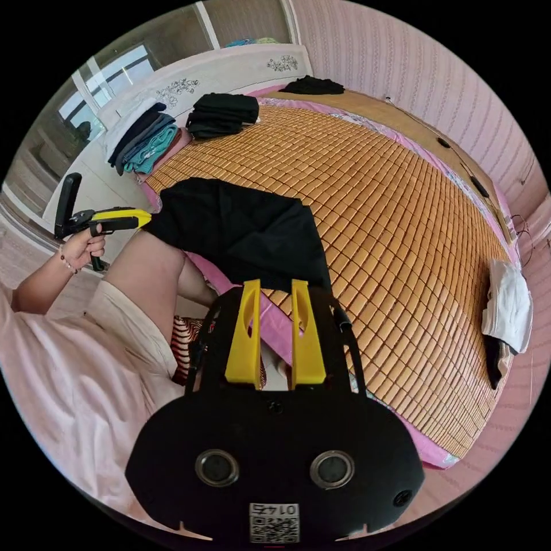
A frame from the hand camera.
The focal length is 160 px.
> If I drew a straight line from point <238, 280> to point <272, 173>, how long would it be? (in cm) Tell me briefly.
Just about 34.1 centimetres.
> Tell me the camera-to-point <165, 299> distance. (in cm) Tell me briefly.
It's 35.1 centimetres away.
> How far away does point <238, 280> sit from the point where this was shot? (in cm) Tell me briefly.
Depth: 34.8 centimetres.
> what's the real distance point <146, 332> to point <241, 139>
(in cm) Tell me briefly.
About 77.1 centimetres, straight-line.
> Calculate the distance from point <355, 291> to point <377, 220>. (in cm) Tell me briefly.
Roughly 20.3 centimetres.
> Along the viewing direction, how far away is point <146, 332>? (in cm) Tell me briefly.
The depth is 26.7 centimetres.
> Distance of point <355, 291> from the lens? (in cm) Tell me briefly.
The camera is 30.1 centimetres from point <355, 291>.
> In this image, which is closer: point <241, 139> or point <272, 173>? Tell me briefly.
That's point <272, 173>.
